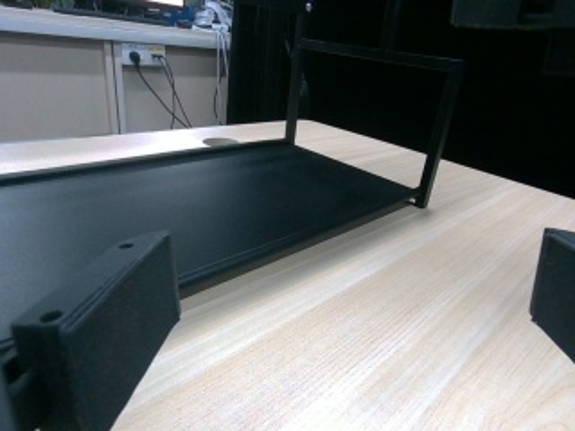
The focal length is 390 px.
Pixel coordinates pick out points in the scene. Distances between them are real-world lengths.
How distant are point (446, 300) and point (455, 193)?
228 millimetres

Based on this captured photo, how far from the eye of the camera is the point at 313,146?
1.826ft

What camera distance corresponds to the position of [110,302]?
0.068 meters

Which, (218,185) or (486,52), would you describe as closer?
(218,185)

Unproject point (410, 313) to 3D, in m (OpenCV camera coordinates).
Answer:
(0.074, 0.059, 0.229)

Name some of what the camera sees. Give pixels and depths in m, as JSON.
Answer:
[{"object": "rack", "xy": [214, 191], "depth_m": 0.356}]

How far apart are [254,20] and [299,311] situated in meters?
1.454

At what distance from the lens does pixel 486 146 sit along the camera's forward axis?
106.7 centimetres

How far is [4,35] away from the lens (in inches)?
51.46

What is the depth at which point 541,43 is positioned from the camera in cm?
92.1

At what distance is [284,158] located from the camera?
0.459 meters

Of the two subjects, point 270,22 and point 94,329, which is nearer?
point 94,329

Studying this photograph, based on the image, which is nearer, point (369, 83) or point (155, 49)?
point (369, 83)

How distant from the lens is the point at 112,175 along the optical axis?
0.375 metres

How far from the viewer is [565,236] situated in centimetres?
8.4

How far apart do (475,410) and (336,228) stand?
0.537 feet

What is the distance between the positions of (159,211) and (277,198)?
3.87 inches

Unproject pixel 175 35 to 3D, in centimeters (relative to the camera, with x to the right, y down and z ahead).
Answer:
(-43.9, -71.3, 158.2)
